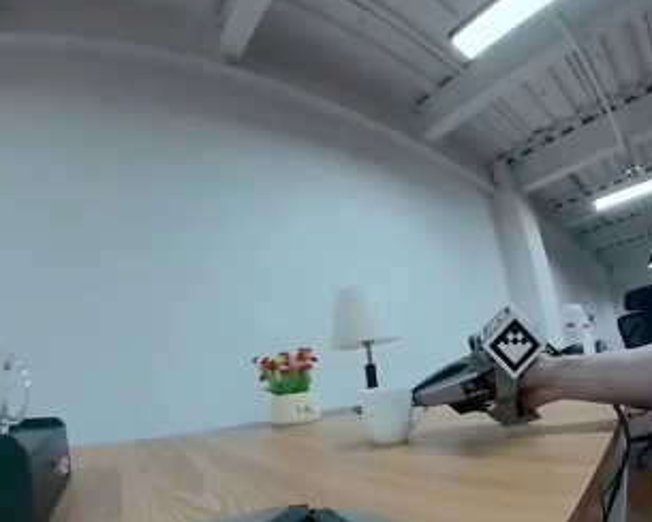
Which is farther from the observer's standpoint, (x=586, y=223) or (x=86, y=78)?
(x=586, y=223)

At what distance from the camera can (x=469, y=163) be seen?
3106 mm

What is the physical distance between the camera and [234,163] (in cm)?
156.1

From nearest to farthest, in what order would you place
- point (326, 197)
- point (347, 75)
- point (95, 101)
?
point (95, 101) → point (326, 197) → point (347, 75)

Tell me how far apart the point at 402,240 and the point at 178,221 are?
4.593 feet

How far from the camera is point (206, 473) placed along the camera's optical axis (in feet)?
1.087

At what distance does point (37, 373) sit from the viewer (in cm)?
79.8

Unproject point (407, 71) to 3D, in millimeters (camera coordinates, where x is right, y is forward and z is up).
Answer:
(623, 2393, 1457)

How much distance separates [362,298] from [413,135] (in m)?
2.068

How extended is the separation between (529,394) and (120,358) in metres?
1.199

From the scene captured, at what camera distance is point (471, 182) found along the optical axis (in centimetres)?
313.6

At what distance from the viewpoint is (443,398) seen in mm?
430

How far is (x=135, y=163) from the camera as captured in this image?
4.170 ft

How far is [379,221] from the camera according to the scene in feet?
6.746

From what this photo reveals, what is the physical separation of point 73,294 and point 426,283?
1.981 meters

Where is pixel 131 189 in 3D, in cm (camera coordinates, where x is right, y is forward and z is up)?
(-79.2, 122.4, 32.8)

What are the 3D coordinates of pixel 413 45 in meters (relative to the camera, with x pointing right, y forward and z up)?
(0.628, 2.180, 1.543)

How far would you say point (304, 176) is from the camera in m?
1.806

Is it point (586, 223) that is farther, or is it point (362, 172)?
point (586, 223)

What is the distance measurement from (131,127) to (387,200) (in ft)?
5.094

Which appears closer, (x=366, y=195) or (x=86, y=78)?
(x=86, y=78)

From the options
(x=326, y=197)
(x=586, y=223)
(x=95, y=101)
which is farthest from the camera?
(x=586, y=223)

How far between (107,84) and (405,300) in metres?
1.978
